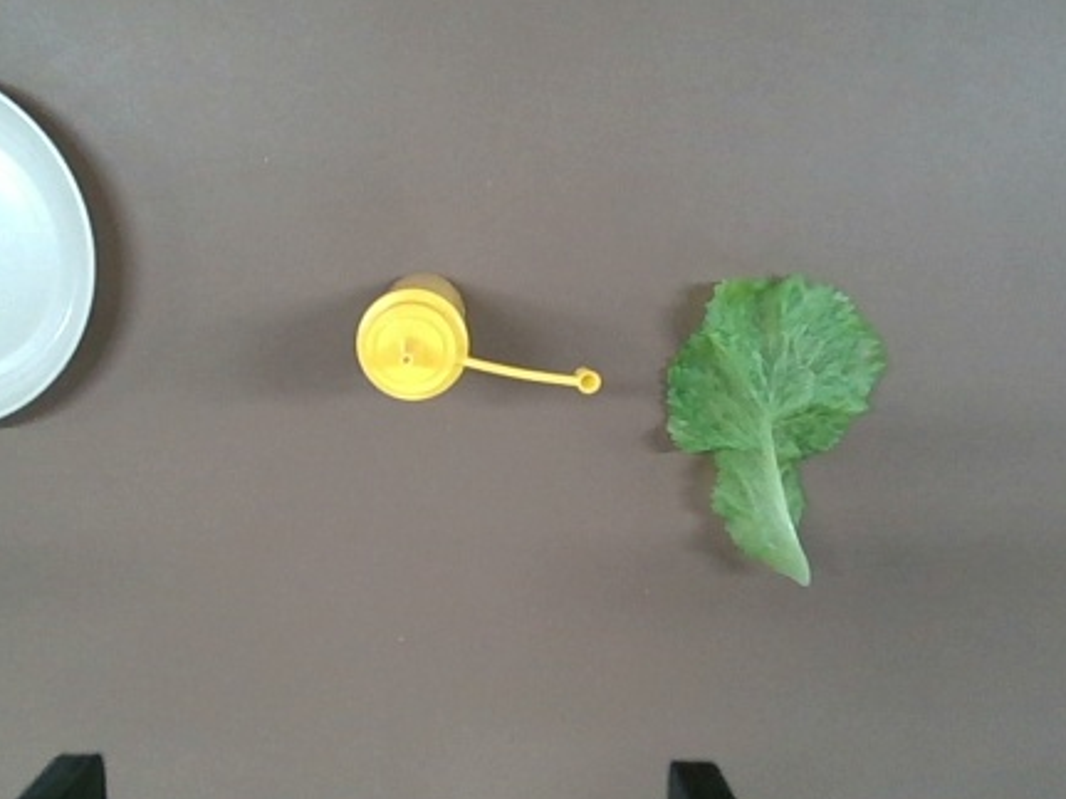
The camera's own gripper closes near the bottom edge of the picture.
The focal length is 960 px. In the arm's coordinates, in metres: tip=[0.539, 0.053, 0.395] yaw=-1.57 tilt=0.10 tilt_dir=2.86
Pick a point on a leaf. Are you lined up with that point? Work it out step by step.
Leaf: at (780, 369)
Going straight down, the gripper lands at: (452, 393)
Offset right in the picture ≈ 0.182 m
Offset up in the picture ≈ 0.014 m
Picture right, in the arm's axes = (cos(yaw), sin(yaw)) = (cos(-1.57), sin(-1.57)) = (0.001, -1.000)
Picture up, in the arm's axes = (-sin(yaw), cos(yaw)) = (1.000, 0.001)
Move = offset right × picture right + offset up × picture up = 0.182 × (0.001, -1.000) + 0.014 × (1.000, 0.001) = (0.014, -0.182) m
Target = tip + move = (0.539, 0.053) + (0.014, -0.182) = (0.553, -0.129) m
Length of the move = √(0.014² + (-0.182)²) = 0.183 m
Lined up (within 0.02 m)? 0.183 ≥ 0.02, so no
